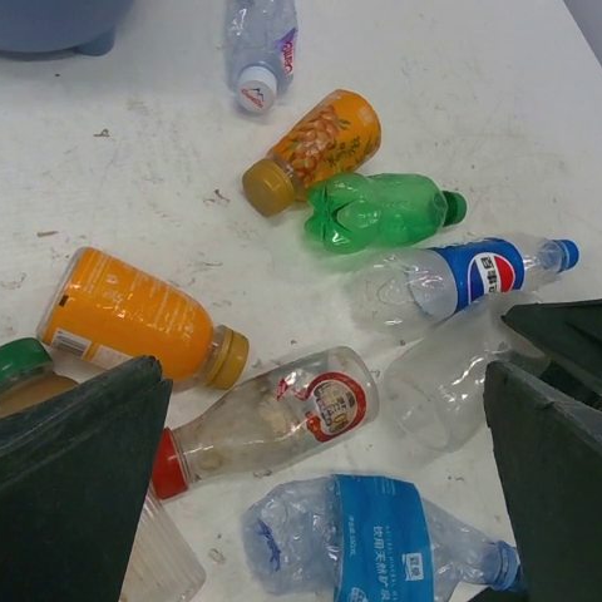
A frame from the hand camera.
Scanning this image left to right, as in English, would you reach the blue bin at (9, 25) before or after the centre?
Answer: before
A card covers exactly one half of the image, left or right. Which half must it be if the green cap at (20, 354) is hidden?
Answer: left
If the image gets a direction arrow showing which way the gripper must move to reach the blue-capped bottle at (419, 285), does it point right or left?
Answer: right
Starting at the middle of the photo, does the path to the green cap at (20, 354) head away from or towards the right border?
Answer: away from
Would it be wrong to say the gripper is to the left of the blue-capped bottle at (419, 285) in the wrist camera image?
Answer: no
